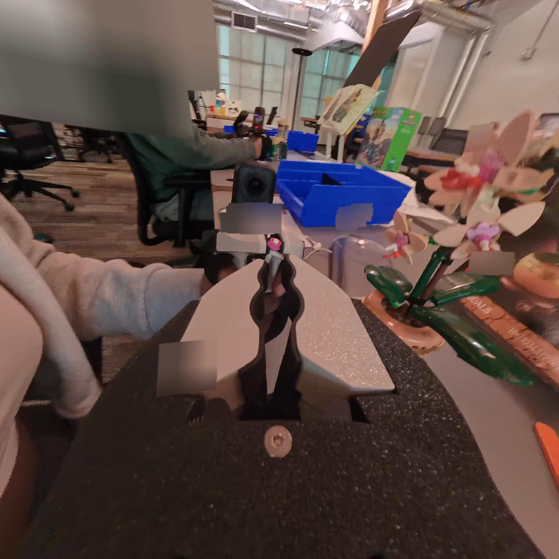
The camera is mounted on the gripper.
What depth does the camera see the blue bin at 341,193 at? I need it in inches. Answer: Looks like 20.5 in.
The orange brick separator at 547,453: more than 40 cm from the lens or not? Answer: no
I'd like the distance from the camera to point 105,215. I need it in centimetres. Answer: Estimated at 210.9 cm.
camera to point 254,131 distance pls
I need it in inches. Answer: 37.6 in from the camera.
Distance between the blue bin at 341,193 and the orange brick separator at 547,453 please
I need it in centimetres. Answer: I'd say 47.6 cm.
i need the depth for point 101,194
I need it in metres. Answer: 2.485 m or so.
